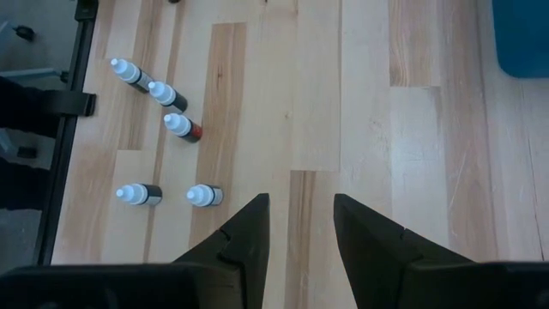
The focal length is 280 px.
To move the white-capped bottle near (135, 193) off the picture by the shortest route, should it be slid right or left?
left

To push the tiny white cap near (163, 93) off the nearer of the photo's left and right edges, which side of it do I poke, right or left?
right

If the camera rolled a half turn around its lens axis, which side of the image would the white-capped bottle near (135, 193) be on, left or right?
right

